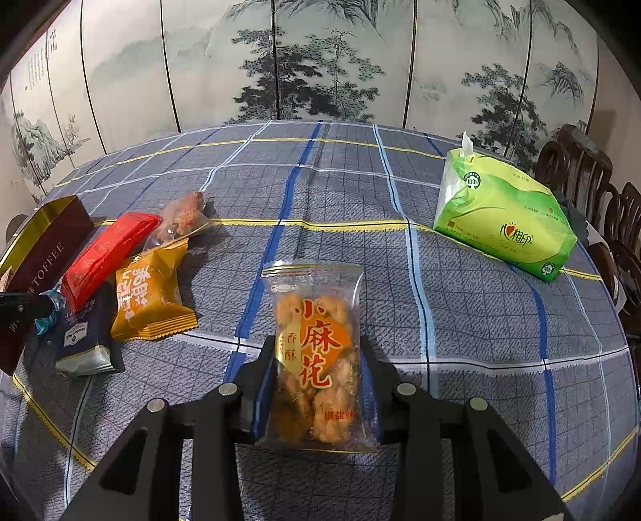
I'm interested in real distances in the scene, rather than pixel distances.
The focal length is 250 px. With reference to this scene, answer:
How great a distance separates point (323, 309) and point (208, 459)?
0.260ft

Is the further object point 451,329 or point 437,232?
point 437,232

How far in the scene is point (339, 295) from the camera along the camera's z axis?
11.7 centimetres

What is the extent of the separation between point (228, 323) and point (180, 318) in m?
0.031

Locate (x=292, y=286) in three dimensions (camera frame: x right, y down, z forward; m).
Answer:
(-0.011, 0.004, 0.118)

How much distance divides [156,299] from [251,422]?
0.096m

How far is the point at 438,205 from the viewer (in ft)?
0.647

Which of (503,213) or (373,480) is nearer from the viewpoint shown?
(373,480)

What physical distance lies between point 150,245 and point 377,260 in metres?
0.168

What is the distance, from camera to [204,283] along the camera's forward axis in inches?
6.14

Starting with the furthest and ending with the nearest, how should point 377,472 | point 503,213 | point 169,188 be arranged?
point 169,188 → point 503,213 → point 377,472

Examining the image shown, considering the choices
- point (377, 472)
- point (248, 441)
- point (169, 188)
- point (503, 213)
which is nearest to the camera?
point (248, 441)

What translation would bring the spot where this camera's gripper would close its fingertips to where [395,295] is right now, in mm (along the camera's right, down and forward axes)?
(48, -25, 19)

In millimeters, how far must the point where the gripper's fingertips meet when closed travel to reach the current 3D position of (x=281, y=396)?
41

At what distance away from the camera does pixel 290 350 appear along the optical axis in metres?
0.101

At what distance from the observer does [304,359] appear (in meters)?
0.099

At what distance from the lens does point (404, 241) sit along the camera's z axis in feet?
0.561

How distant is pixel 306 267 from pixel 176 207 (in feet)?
0.463

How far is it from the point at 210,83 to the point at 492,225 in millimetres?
1044

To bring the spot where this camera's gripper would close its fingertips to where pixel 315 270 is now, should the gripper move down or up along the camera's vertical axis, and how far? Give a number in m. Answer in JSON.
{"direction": "up", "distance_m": 0.040}

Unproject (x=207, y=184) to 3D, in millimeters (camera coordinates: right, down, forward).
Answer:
(-124, -107, 248)

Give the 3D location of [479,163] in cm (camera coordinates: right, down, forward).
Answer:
(13.7, -9.5, 15.7)

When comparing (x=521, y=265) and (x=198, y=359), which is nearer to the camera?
(x=198, y=359)

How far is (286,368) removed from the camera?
0.098 metres

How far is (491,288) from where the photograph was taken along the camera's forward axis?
14.3cm

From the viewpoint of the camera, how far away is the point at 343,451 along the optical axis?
0.282ft

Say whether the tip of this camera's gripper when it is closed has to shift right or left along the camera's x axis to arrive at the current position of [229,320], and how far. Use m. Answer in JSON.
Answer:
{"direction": "left", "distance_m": 0.052}
